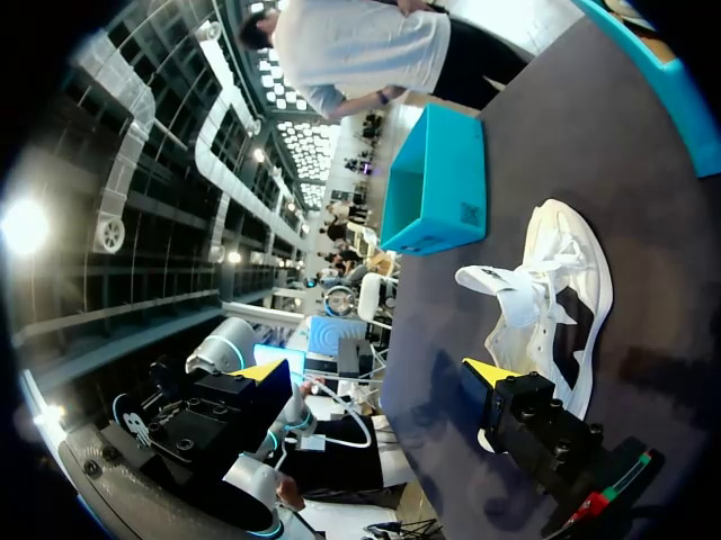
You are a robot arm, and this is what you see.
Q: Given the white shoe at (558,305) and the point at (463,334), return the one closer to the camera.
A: The white shoe at (558,305)
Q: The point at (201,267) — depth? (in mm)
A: About 5181 mm
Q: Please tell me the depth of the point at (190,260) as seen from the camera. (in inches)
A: About 184.0 in
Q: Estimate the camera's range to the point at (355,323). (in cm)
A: About 325.8 cm
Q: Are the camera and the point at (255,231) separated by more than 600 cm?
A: Yes
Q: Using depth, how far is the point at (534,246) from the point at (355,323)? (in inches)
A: About 124.0 in
